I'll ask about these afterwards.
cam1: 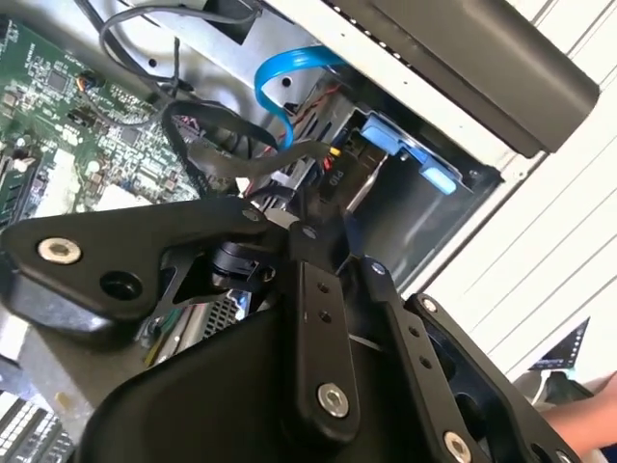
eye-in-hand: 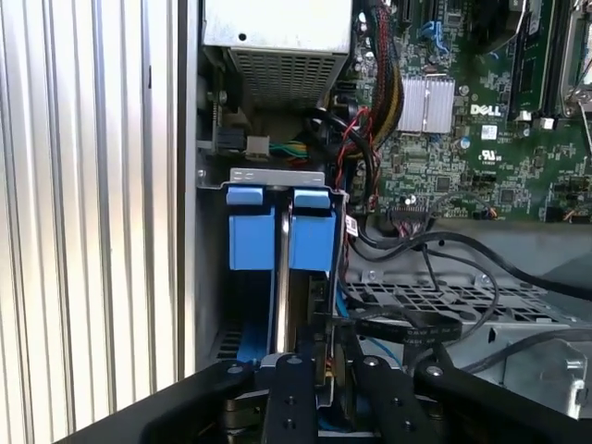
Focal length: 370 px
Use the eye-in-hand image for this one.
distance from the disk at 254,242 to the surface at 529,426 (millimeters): 126
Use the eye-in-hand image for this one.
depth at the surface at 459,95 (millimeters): 302
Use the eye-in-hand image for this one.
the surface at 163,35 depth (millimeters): 308
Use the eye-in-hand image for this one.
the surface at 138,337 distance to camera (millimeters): 340
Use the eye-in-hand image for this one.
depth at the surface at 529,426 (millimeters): 74
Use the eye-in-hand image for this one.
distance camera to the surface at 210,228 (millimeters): 190
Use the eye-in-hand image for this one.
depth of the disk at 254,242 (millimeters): 175
